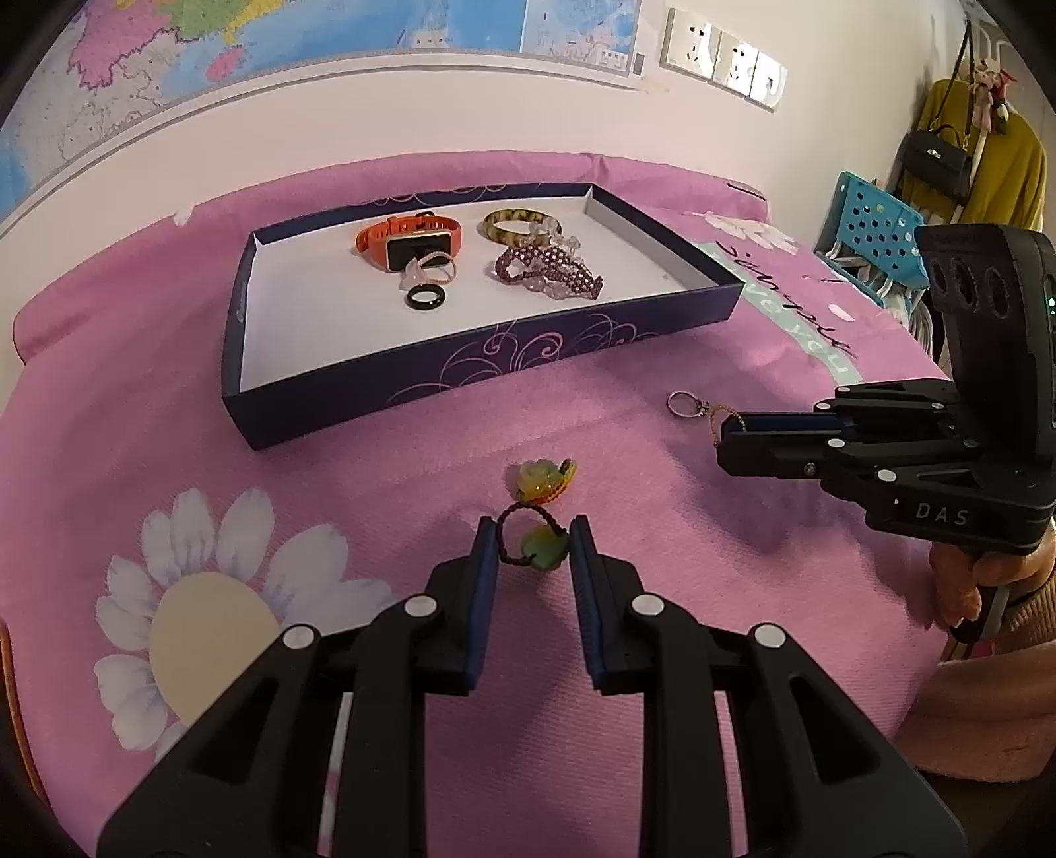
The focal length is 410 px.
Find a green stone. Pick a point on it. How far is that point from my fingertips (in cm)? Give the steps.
Where the fingertips would meet: pixel (530, 531), depth ≈ 13.1 cm
Green stone: pixel (548, 549), depth ≈ 12.6 cm
Forward = object depth − fingertip depth = 12.6 − 13.1 = -0.5 cm
Right of the fingertips ≈ 0.6 cm
Down from the fingertips ≈ 0.5 cm
Total distance = √(forward² + right² + down²) = √((-0.5)² + 0.6² + 0.5²) = 0.9 cm
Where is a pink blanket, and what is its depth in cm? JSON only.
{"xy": [354, 507], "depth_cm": 13.6}
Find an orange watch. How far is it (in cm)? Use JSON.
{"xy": [390, 242], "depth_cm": 22.1}
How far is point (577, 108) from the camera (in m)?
0.340
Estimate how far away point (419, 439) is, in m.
0.160
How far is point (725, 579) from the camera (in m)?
0.134
